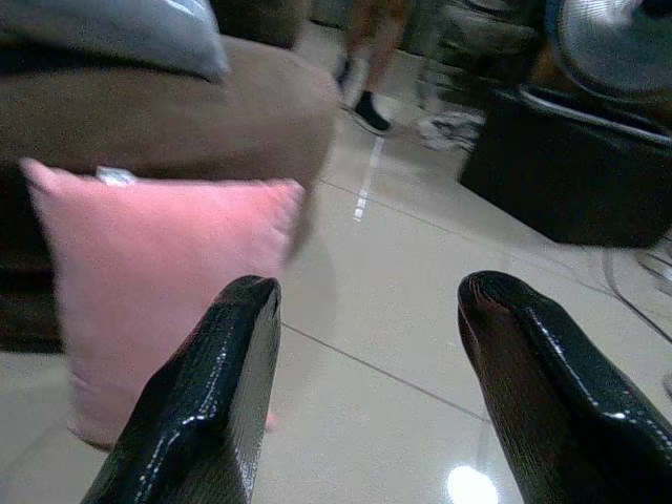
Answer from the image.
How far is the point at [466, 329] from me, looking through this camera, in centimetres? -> Roughly 10 centimetres.
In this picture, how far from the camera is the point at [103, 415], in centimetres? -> Somewhere near 53 centimetres.
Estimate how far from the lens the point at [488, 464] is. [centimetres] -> The depth is 67 centimetres.
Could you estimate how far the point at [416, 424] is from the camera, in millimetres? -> Looks like 693 millimetres.
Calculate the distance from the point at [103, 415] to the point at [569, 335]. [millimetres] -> The distance is about 591 millimetres.
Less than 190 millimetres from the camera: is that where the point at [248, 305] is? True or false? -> True.
